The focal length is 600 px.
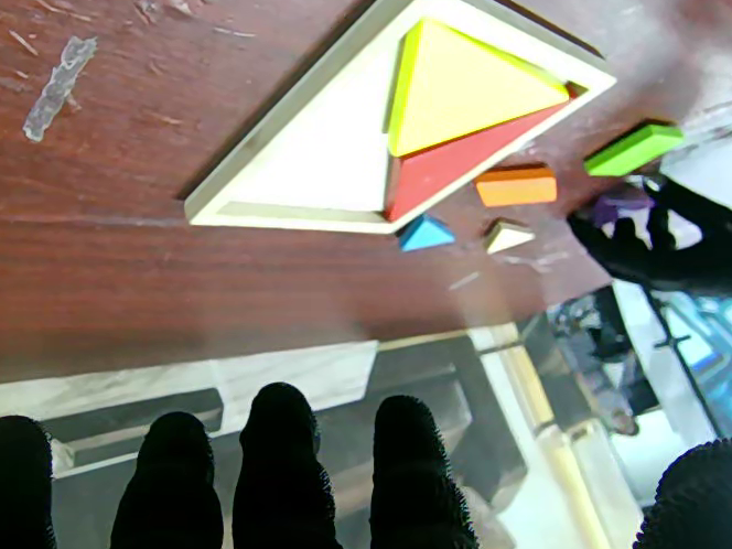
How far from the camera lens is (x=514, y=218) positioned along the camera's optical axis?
1.757ft

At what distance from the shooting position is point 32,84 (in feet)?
0.606

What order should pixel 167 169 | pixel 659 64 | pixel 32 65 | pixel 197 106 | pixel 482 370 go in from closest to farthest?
1. pixel 32 65
2. pixel 197 106
3. pixel 167 169
4. pixel 659 64
5. pixel 482 370

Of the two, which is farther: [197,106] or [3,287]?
[3,287]

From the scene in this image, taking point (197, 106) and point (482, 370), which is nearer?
point (197, 106)

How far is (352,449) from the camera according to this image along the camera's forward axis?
783 mm

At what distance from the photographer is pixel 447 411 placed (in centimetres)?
97.5

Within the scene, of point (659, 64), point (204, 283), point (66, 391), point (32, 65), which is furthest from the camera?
point (66, 391)

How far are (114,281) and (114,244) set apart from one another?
0.185ft

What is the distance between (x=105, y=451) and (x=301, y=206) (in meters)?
0.349

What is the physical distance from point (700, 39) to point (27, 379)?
52.8 cm

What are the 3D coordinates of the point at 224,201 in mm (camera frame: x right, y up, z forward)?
(-69, 36, 286)

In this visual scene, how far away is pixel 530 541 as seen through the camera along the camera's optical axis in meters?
1.006

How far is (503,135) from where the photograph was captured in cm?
33.3

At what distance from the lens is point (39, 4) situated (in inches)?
6.24

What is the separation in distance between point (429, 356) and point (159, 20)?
86.1 centimetres

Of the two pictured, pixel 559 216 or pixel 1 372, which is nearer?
pixel 1 372

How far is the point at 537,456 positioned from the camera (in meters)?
1.128

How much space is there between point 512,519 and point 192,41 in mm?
966

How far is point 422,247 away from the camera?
52.0cm

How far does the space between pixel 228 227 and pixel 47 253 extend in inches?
3.93

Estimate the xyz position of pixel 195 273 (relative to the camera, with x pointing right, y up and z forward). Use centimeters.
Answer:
(-11.5, 0.0, 39.4)

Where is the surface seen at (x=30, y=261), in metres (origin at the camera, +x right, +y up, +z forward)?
(-0.176, 0.006, 0.295)
